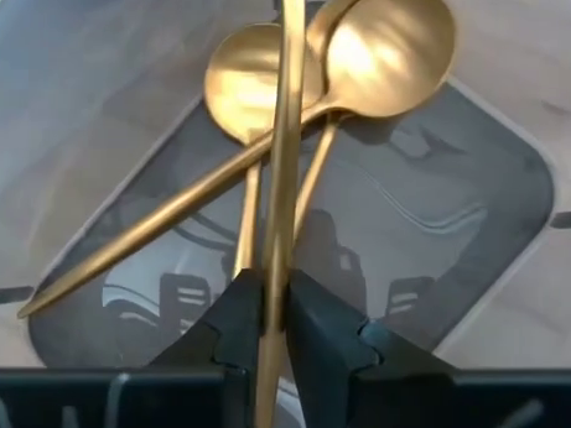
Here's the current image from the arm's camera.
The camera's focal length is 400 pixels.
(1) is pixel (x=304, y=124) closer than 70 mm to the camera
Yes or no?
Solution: no
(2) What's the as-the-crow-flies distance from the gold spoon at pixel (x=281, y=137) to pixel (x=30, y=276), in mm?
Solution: 113 mm
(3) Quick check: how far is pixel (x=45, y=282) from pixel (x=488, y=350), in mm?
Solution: About 161 mm.
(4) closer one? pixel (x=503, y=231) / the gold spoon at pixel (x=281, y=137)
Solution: The gold spoon at pixel (x=281, y=137).
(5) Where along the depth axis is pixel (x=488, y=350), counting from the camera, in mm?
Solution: 141 mm.
